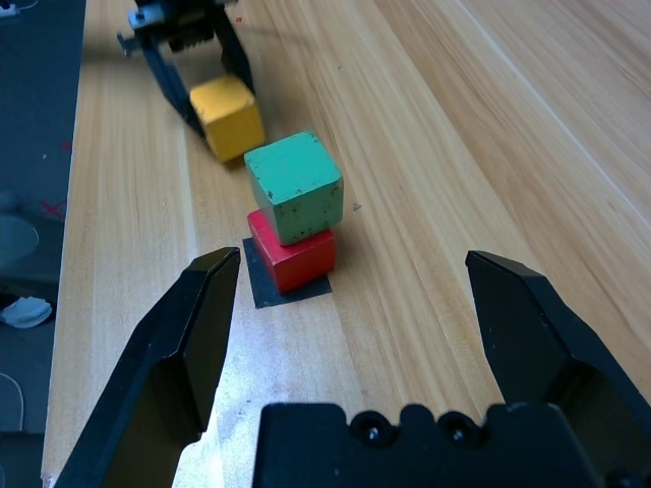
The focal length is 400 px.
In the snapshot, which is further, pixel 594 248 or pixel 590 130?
pixel 590 130

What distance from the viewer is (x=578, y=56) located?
0.386 meters

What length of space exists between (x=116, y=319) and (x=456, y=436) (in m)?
0.240

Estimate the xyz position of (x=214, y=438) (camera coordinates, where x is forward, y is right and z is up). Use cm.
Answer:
(21.0, -5.6, -10.2)

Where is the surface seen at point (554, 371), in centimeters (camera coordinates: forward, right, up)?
(8.3, 4.9, -2.7)

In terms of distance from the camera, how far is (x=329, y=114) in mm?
351

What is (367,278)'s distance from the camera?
26.1 centimetres

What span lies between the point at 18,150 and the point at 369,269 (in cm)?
168.5

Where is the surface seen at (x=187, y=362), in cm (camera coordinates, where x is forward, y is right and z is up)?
(8.3, -2.7, -2.5)

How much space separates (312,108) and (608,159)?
0.797ft

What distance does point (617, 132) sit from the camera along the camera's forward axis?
12.93 inches

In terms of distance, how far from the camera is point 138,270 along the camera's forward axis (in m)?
0.268

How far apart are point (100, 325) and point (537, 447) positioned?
0.834ft

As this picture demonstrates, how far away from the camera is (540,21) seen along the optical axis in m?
0.419

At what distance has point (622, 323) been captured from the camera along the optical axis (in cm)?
23.8

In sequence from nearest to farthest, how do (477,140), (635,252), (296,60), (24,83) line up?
1. (635,252)
2. (477,140)
3. (296,60)
4. (24,83)

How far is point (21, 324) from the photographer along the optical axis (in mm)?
1039

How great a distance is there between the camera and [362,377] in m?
0.225

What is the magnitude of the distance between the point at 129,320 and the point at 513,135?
320 mm

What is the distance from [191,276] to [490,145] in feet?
0.964

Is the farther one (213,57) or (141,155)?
(213,57)

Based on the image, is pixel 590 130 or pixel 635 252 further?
pixel 590 130

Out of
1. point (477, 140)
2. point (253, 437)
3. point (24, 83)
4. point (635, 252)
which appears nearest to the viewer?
point (253, 437)
